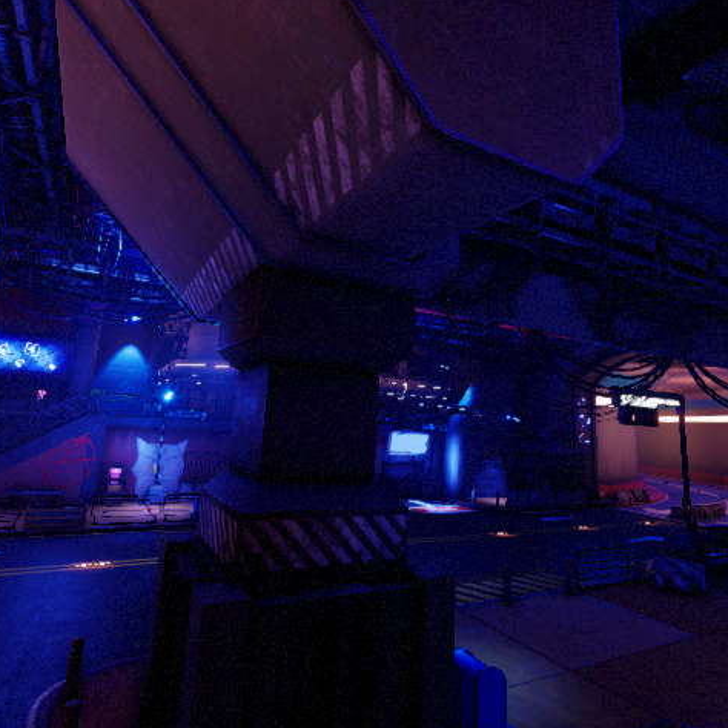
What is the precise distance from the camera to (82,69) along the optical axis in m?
7.63

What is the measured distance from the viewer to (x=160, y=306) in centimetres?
2502

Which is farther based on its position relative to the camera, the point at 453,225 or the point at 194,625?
the point at 194,625

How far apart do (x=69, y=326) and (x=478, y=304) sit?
38.9 metres

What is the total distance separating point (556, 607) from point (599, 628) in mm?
1568

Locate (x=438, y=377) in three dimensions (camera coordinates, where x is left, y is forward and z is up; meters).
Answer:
(-7.05, 46.85, -1.09)

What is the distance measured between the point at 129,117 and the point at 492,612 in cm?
1487

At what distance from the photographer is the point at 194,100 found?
6.00m

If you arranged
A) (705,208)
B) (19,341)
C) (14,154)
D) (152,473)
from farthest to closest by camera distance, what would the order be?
1. (19,341)
2. (152,473)
3. (14,154)
4. (705,208)

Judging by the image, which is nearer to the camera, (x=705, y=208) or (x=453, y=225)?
(x=453, y=225)

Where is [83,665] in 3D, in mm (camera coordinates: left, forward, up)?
(5791, 10647, -6182)

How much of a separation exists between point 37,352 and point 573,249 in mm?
38743

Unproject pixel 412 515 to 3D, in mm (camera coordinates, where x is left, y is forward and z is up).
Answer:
(-2870, 30071, -8878)

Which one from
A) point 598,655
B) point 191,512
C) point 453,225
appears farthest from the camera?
point 191,512

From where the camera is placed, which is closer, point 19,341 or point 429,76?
point 429,76

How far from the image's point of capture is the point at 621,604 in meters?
15.8

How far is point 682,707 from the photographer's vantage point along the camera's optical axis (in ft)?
33.0

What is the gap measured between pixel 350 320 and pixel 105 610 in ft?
36.2

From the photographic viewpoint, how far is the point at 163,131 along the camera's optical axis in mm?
7107

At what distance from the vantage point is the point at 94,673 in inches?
393

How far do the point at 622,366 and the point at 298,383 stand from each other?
126 ft

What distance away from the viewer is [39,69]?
13.7 metres

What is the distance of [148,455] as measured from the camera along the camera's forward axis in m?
28.7
